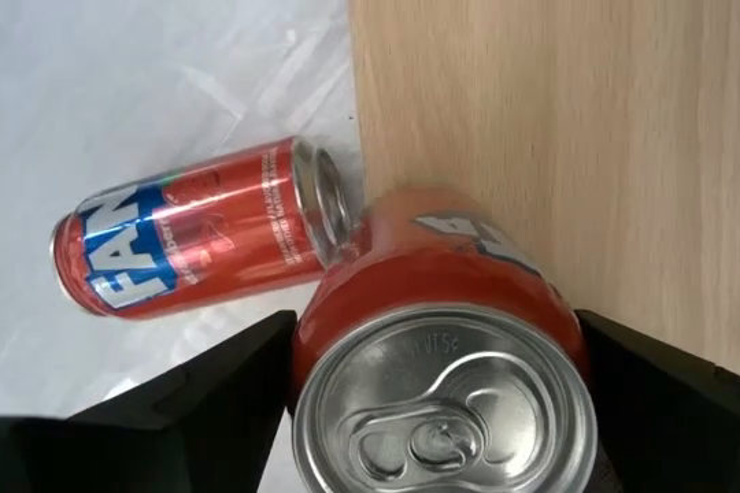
- Suppose this photo were printed on window glass so it reads correctly from indoors. Seen from outdoors, is the red Fanta can at pixel (198, 247) to the right or left of the red-orange can at pixel (444, 315)?
A. left
B. right
- B
- For a vector drawn from the red-orange can at pixel (444, 315) to the red Fanta can at pixel (198, 247) in image coordinates, does its horizontal component point right or left?
A. left
B. right
- A
- If both were the same real size, which would look smaller in the photo: the red-orange can at pixel (444, 315) or the red Fanta can at pixel (198, 247)?
A. the red Fanta can
B. the red-orange can
- A
- If a portrait-mode effect kept the foreground crisp and blurred the background, which of the red Fanta can at pixel (198, 247) or the red-orange can at pixel (444, 315) would end up sharper?
A. the red Fanta can
B. the red-orange can
- B
